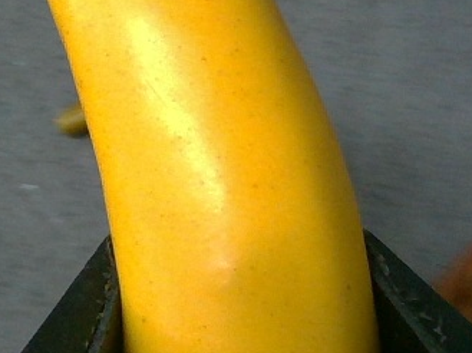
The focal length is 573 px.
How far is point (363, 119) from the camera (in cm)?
29.7
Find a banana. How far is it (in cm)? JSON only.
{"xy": [181, 126], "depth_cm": 7.6}
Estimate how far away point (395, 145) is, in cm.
28.3
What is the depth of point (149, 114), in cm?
7.8
